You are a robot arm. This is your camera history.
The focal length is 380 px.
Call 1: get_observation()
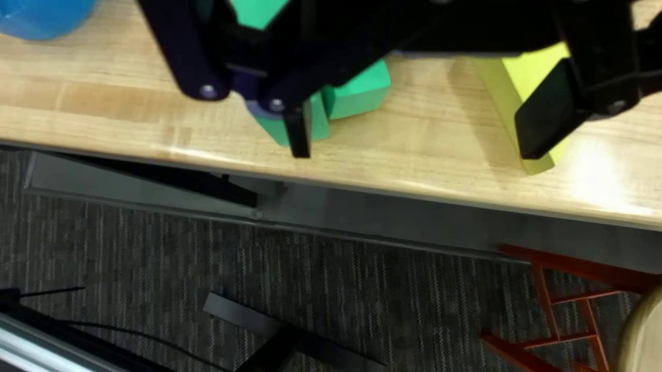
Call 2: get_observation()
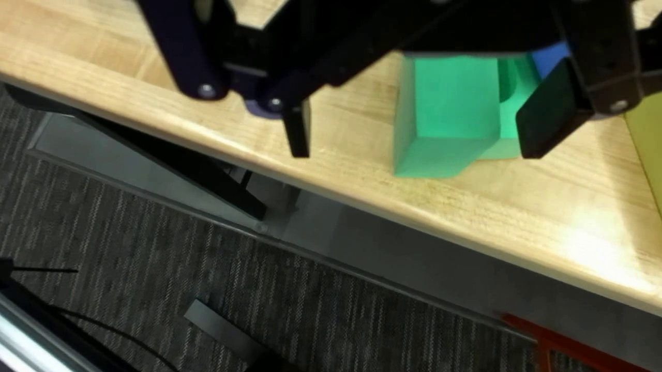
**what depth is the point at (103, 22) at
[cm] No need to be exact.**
approx. 27 centimeters

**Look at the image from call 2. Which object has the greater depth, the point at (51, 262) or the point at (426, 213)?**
the point at (51, 262)

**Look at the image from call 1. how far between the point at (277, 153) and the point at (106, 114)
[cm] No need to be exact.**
approx. 13 centimeters

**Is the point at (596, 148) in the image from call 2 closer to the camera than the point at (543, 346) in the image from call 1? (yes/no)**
yes

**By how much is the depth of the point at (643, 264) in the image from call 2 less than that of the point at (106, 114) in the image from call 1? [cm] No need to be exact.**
5 centimeters

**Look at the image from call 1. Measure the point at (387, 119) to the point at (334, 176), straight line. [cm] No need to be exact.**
approx. 5 centimeters

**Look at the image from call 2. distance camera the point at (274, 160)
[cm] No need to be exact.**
approx. 25 centimeters

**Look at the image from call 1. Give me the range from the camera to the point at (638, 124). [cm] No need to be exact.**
approx. 25 centimeters

